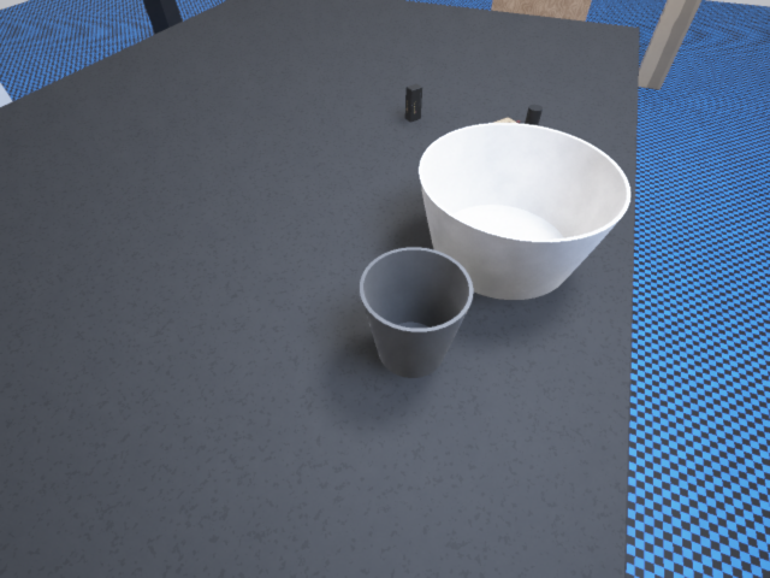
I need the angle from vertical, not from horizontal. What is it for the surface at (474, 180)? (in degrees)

about 13 deg

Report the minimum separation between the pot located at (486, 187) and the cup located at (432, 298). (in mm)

about 32 mm

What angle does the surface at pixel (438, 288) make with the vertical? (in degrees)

about 9 deg

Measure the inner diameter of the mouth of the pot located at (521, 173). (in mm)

about 188 mm

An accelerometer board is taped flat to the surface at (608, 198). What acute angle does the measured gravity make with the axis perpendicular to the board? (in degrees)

about 78 deg

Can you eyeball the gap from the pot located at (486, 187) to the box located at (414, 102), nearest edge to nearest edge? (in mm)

about 210 mm

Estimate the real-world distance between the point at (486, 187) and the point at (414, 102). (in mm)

about 226 mm

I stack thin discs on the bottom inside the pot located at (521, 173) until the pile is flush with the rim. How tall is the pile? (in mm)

about 93 mm

